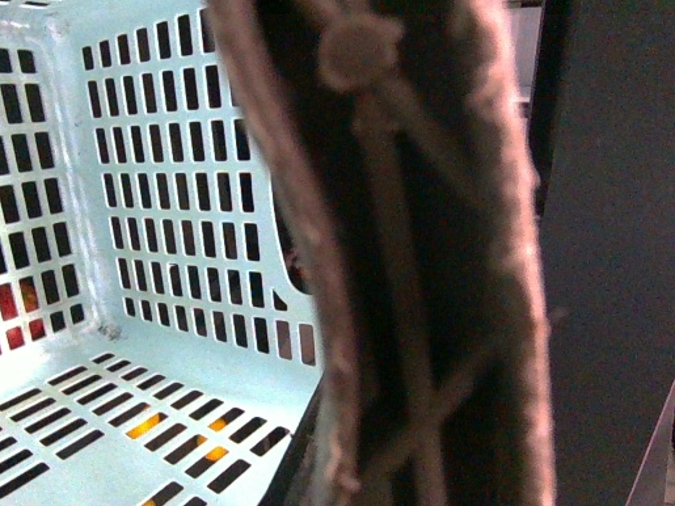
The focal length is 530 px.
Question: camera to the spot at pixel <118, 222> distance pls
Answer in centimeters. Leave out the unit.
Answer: 32.1

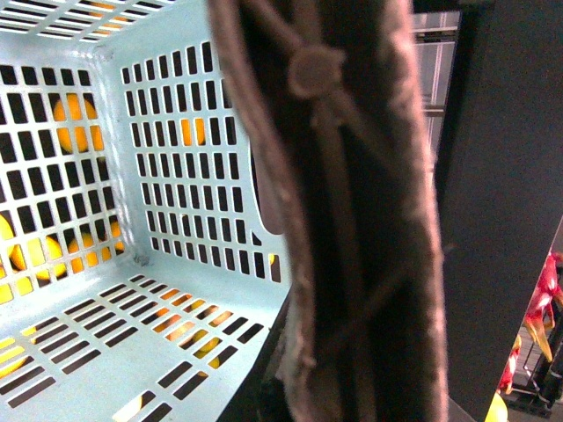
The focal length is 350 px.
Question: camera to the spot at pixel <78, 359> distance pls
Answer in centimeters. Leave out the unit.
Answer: 23.8

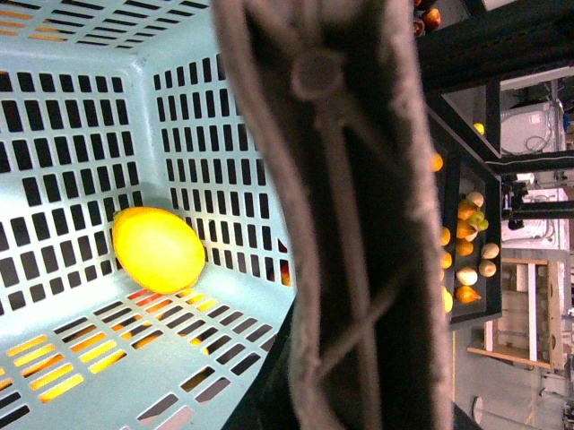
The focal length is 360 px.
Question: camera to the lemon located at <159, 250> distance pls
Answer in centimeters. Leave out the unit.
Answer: 29.0

